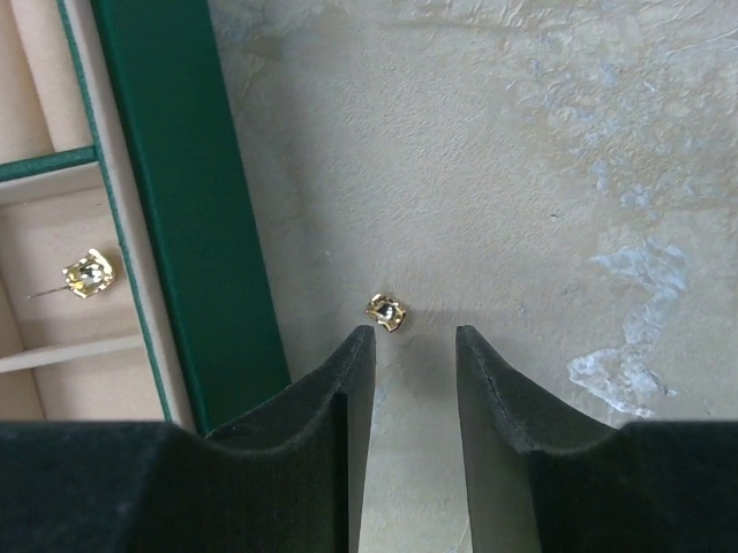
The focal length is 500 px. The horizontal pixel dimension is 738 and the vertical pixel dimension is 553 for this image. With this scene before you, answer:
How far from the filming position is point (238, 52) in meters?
0.165

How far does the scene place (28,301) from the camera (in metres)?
0.140

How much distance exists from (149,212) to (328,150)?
0.067m

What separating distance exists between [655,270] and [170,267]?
5.59 inches

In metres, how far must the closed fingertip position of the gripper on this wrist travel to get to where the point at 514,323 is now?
0.038

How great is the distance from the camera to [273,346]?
0.547 feet

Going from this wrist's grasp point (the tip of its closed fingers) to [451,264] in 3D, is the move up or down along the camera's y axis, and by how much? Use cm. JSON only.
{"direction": "up", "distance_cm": 2.2}

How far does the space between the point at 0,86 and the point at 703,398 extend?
0.213 meters

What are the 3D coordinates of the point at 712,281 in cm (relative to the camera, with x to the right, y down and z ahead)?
(11.1, 0.2, 15.2)

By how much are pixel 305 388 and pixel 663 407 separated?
12.9 centimetres

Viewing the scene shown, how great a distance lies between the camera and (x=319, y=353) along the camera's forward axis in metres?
0.174

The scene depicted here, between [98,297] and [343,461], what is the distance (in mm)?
86

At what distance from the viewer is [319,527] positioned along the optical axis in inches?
2.72

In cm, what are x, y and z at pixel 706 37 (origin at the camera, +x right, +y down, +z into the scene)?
(10.3, -7.4, 14.4)

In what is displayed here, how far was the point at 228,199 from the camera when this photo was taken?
6.05 inches

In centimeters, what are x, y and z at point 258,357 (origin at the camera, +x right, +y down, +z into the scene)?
(-3.3, 2.4, 15.4)

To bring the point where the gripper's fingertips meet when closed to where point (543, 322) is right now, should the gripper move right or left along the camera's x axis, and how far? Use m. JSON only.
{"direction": "right", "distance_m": 0.044}

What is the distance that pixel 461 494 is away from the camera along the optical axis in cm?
17.3

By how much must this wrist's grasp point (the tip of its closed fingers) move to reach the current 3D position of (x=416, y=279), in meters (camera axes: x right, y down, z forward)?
(0.002, -0.017, 0.017)

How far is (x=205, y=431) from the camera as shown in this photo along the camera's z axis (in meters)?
0.119

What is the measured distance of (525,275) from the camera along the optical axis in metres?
0.160

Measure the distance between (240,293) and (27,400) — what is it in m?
0.059
